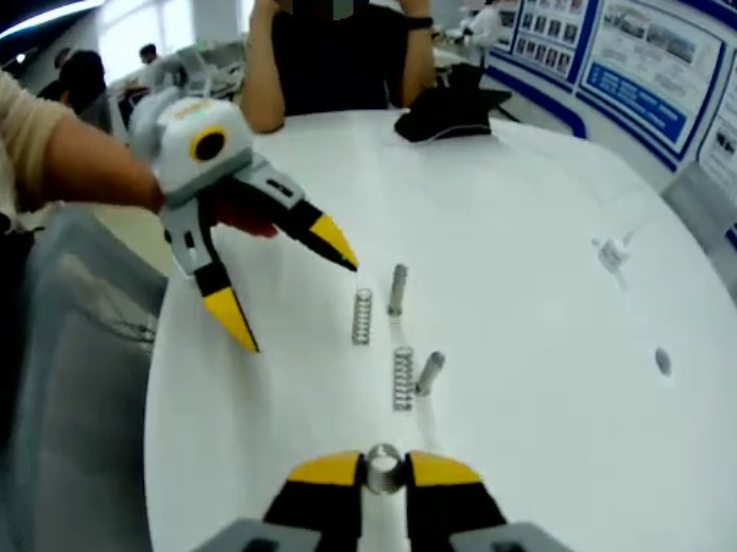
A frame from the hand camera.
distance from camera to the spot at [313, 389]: 23.2 centimetres
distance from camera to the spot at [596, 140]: 180.7 centimetres
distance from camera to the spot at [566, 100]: 201.8 centimetres
